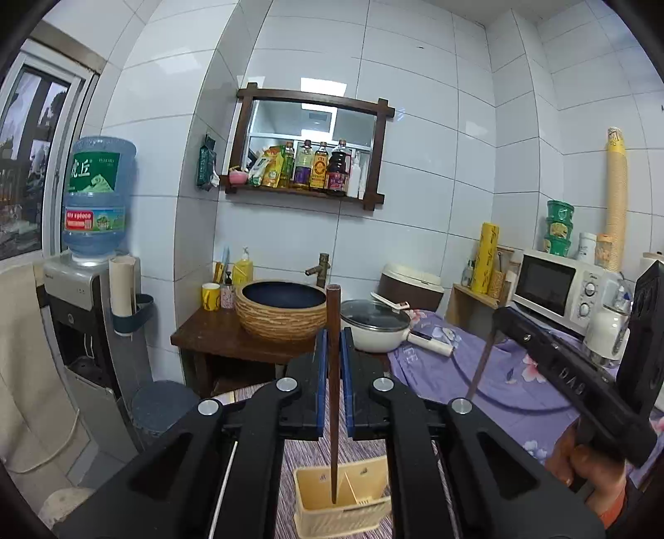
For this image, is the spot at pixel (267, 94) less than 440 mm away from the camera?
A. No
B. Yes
A.
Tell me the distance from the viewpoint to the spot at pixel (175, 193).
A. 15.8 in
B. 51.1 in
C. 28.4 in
C.
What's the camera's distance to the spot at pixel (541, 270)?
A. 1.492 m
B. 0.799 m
B.
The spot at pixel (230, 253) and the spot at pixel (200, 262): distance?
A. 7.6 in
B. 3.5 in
A.
